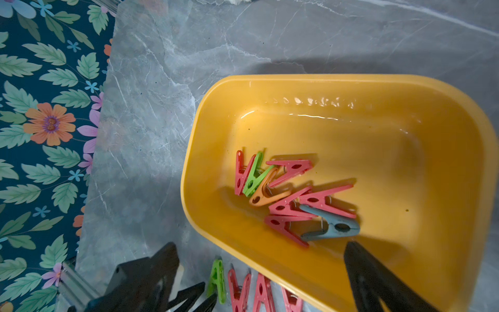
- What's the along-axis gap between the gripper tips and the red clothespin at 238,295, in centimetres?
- Approximately 6.2 cm
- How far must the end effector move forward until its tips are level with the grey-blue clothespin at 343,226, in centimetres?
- Approximately 6.2 cm
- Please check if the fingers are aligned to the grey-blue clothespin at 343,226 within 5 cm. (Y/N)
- N
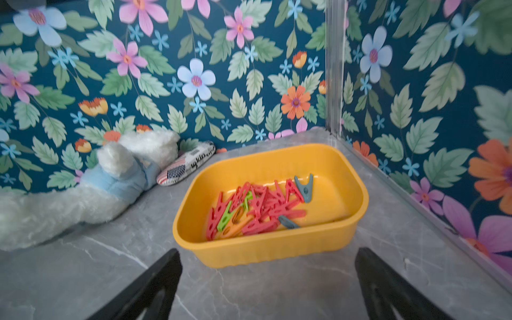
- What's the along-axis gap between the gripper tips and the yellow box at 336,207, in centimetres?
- Approximately 15.8 cm
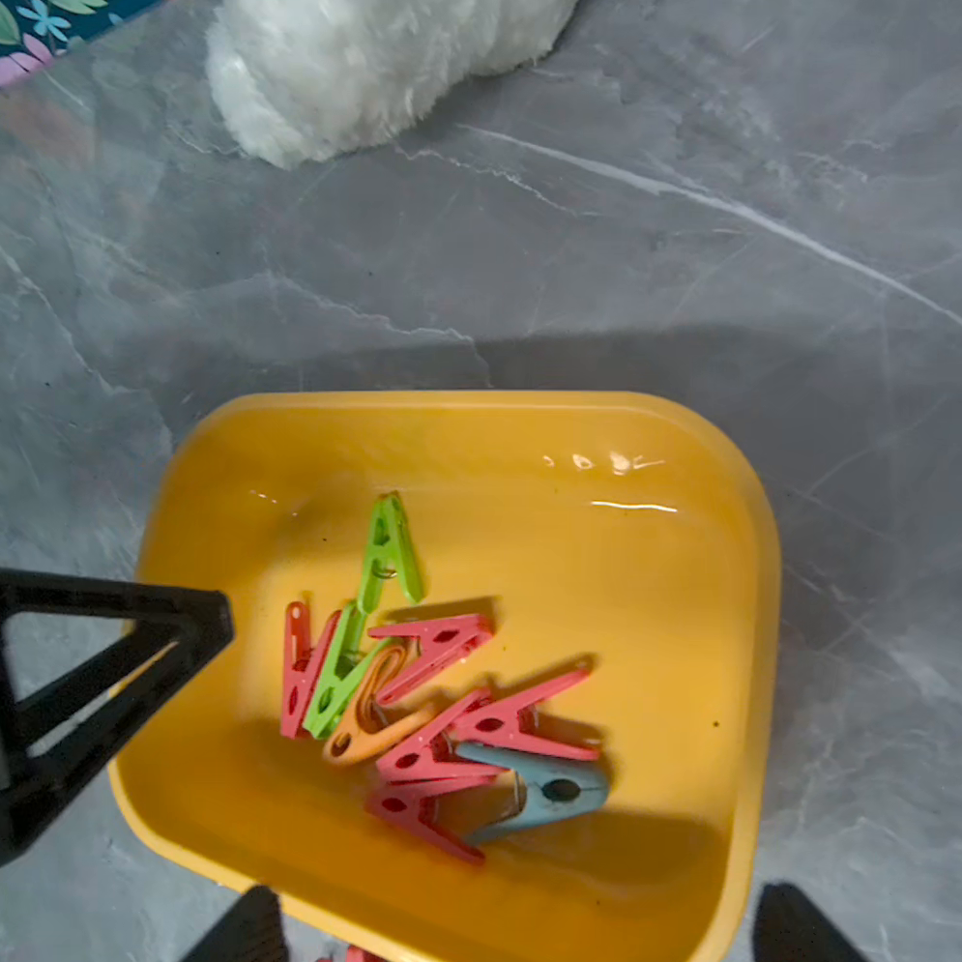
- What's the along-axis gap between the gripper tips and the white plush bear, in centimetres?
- Approximately 20.5 cm
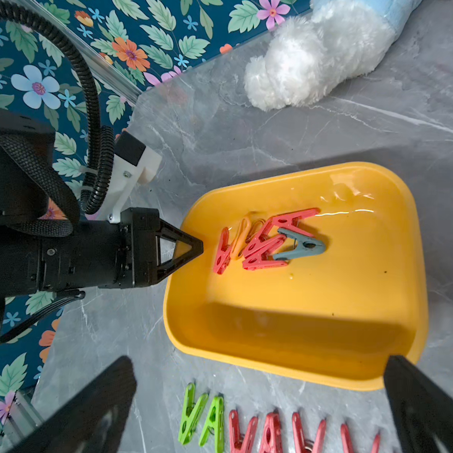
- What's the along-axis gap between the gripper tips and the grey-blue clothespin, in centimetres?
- Approximately 17.5 cm
